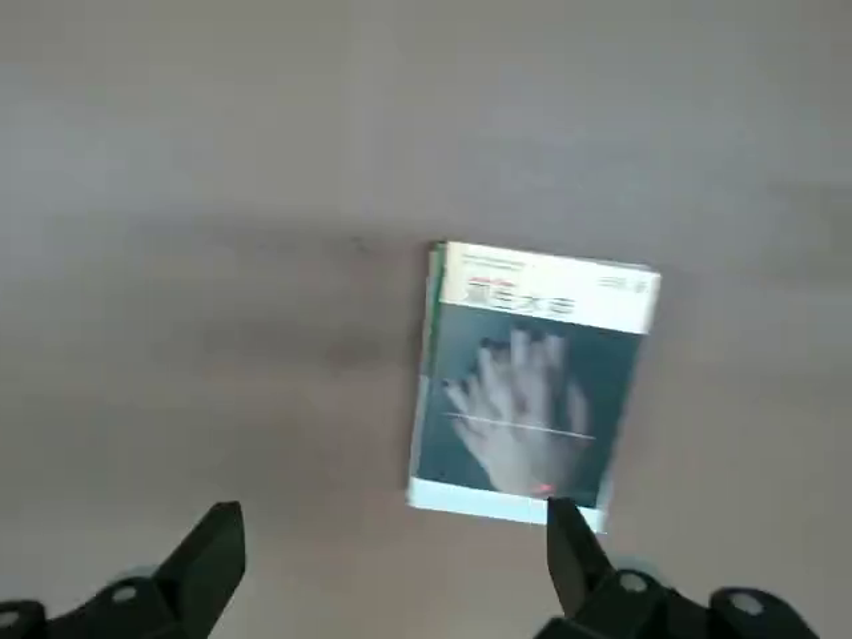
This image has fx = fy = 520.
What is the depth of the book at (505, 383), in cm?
43.5
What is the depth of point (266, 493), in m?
0.519
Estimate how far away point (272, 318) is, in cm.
48.3
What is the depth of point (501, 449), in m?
0.448
